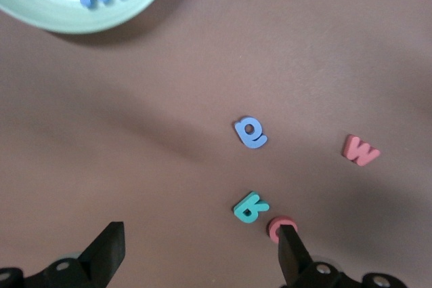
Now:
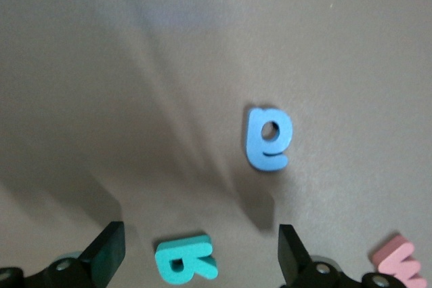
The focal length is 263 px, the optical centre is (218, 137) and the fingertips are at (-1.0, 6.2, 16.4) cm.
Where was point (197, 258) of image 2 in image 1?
[254, 204]
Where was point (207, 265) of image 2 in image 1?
[261, 204]
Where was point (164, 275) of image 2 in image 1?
[244, 220]
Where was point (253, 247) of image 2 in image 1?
[277, 183]
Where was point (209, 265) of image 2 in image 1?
[262, 204]
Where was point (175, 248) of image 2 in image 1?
[242, 205]
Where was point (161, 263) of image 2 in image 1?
[240, 216]
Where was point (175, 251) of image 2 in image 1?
[242, 206]
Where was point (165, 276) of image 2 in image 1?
[245, 220]
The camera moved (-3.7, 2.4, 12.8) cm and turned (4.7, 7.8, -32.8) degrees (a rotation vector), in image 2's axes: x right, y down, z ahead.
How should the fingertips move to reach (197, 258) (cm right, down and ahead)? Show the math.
Same point in image 1: (254, 204)
Lens distortion: small
With the camera's turn undone = (254, 204) rotated by (-4.7, -7.8, 32.8) degrees = (171, 226)
Parallax in y = 226 − 258 = -32 px
Pixels from centre = 226 − 137 = 89 px
Depth = (focal length × move down − pixels from centre × move ahead) ÷ parallax = (263 × 2.4 − 89 × 12.8) ÷ (-32) = (631.2 − 1139.2) ÷ (-32) = -508 ÷ (-32) = 15.9 cm
Right of the camera = (x − centre x) × depth ÷ focal length = (197 − 218) × 15.9 ÷ 263 = -1.3 cm
Down from the camera = (y − centre y) × depth ÷ focal length = (258 − 137) × 15.9 ÷ 263 = 7.3 cm
Offset = (right, down, depth) − fingertips = (-1.3, 7.3, 15.9) − (-1.0, 6.2, 16.4) = (-0.3, 1.1, -0.5) cm
Between the fingers? maybe
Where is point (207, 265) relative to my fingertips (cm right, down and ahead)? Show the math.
Same point in image 1: (261, 204)
Lens distortion: small
With the camera's turn undone = (261, 204) rotated by (-4.7, -7.8, 32.8) degrees = (177, 229)
Parallax in y = 229 − 265 = -36 px
Pixels from centre = 229 − 137 = 92 px
Depth = (focal length × move down − pixels from centre × move ahead) ÷ parallax = (263 × 2.4 − 92 × 12.8) ÷ (-36) = (631.2 − 1177.6) ÷ (-36) = -546.4 ÷ (-36) = 15.2 cm
Right of the camera = (x − centre x) × depth ÷ focal length = (207 − 218) × 15.2 ÷ 263 = -0.6 cm
Down from the camera = (y − centre y) × depth ÷ focal length = (265 − 137) × 15.2 ÷ 263 = 7.4 cm
Offset = (right, down, depth) − fingertips = (-0.6, 7.4, 15.2) − (-1.0, 6.2, 16.4) = (0.4, 1.2, -1.2) cm
Between the fingers? maybe
